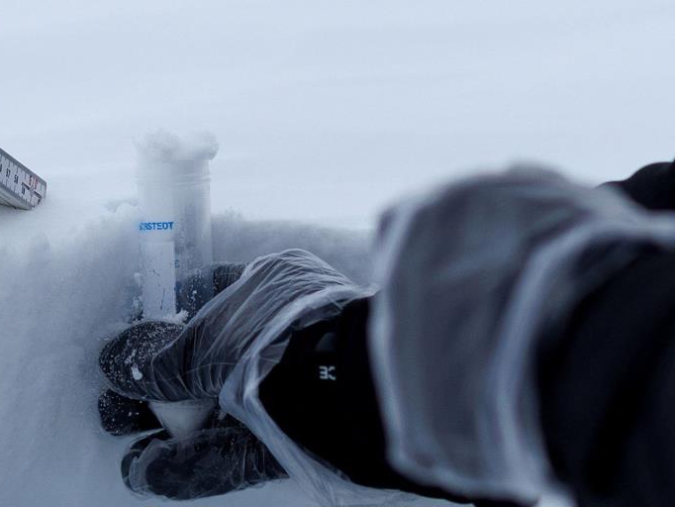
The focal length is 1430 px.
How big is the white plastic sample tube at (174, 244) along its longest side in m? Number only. 0.132
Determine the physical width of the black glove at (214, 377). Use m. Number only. 0.092
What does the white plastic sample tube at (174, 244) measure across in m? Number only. 0.031
